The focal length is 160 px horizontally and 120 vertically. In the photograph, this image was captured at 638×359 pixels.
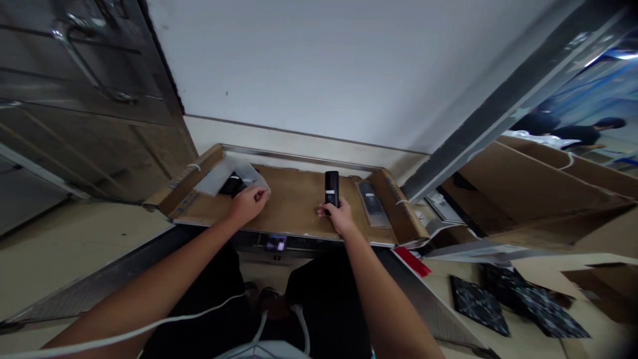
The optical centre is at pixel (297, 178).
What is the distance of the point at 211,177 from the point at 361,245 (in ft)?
1.582

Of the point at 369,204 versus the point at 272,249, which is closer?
the point at 369,204

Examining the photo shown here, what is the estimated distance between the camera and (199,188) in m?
0.452

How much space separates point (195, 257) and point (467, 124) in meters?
0.681

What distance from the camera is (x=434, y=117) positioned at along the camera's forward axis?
0.455 m

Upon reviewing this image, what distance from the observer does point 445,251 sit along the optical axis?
1.052 meters

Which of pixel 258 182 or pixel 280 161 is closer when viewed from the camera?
pixel 258 182

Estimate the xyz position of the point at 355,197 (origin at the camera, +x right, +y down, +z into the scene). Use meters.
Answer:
(0.206, 0.092, 0.562)

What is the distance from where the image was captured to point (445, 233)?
47.42 inches

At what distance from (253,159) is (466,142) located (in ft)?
2.011

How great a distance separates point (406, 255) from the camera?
0.794m

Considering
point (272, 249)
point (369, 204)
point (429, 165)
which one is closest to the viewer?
point (429, 165)

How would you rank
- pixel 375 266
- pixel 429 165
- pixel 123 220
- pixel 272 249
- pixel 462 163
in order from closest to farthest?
1. pixel 375 266
2. pixel 462 163
3. pixel 429 165
4. pixel 272 249
5. pixel 123 220

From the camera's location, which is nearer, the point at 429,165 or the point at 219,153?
the point at 429,165

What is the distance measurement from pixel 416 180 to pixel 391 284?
363 mm

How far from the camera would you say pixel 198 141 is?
555 mm

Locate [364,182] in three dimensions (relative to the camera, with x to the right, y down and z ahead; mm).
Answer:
(255, 25, 608)

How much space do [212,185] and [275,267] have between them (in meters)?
0.731

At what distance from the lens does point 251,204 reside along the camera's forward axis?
1.274 ft

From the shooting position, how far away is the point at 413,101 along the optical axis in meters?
0.429

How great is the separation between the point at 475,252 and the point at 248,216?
1435 mm

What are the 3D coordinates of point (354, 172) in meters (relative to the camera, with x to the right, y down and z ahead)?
(0.230, -0.029, 0.639)

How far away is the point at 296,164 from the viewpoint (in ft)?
2.006
